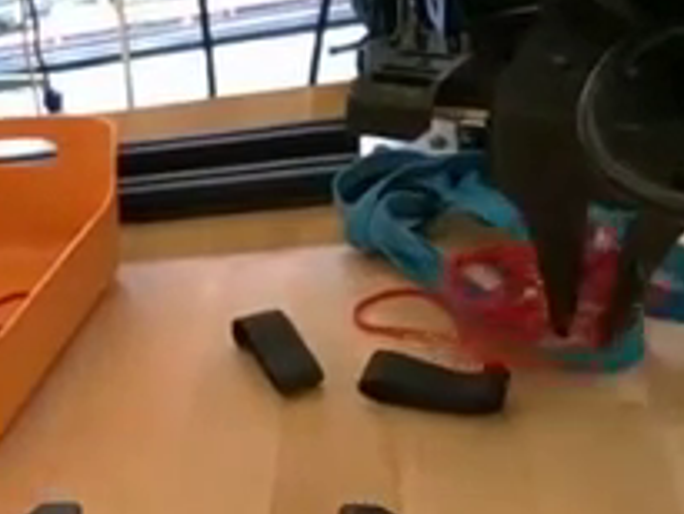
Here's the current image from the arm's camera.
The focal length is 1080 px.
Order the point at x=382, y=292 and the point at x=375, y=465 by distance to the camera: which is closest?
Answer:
The point at x=375, y=465
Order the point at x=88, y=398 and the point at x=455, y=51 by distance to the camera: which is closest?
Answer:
The point at x=455, y=51
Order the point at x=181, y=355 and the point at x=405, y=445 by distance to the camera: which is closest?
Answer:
The point at x=405, y=445
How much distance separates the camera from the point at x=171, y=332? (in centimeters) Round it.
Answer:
~50 cm
